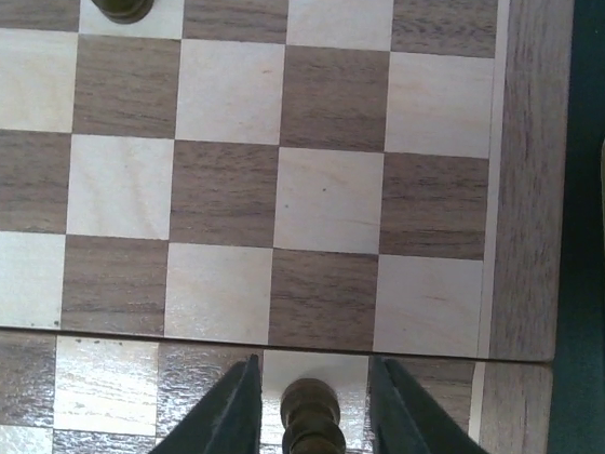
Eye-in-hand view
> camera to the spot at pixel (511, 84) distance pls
I'd say 123mm.
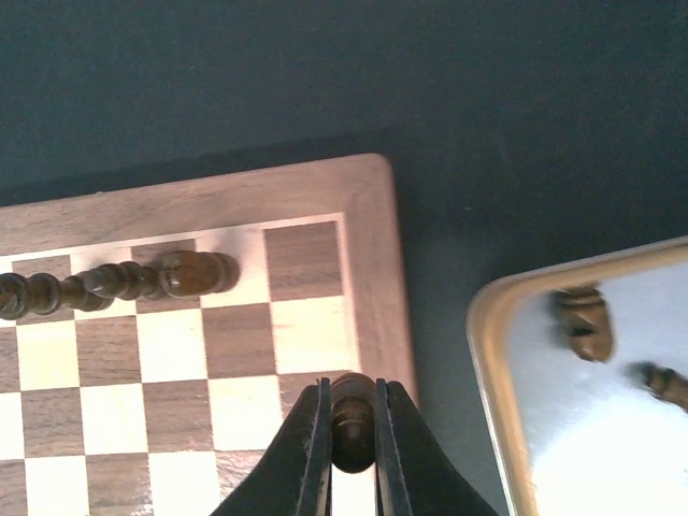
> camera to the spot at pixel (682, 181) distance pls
I'd say 172mm.
